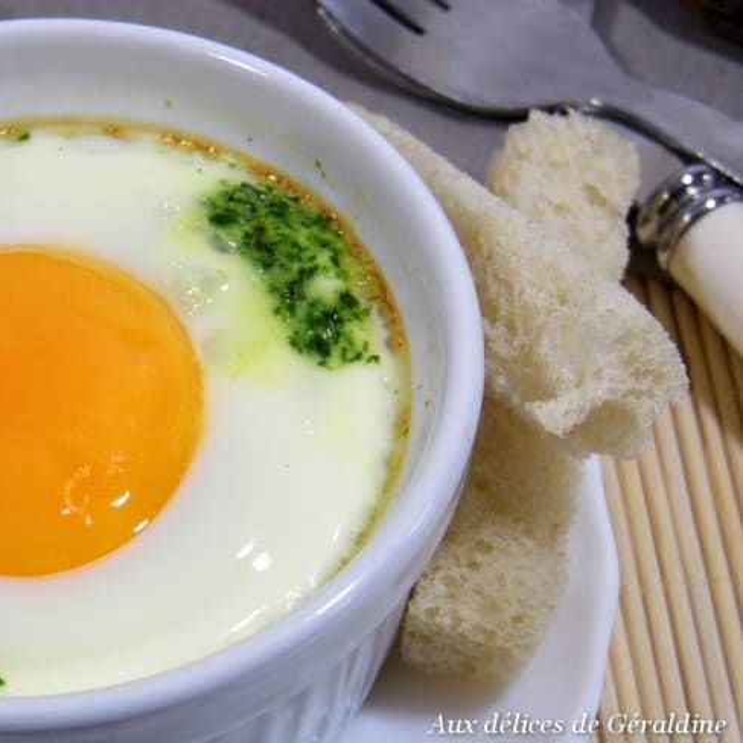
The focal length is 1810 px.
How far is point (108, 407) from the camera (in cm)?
18.8
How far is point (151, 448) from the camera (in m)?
0.19
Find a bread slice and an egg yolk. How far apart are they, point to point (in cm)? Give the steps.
Bread slice: at (553, 320), depth: about 19.8 cm
Egg yolk: at (9, 410), depth: about 18.7 cm
Gap in the image plane: about 5.9 cm
Depth gap = 19.8 - 18.7 = 1.1 cm
Straight-line distance = sqrt(gap in the image plane^2 + depth gap^2) = sqrt(5.9^2 + 1.1^2) = 6.0 cm
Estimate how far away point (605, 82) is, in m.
0.27
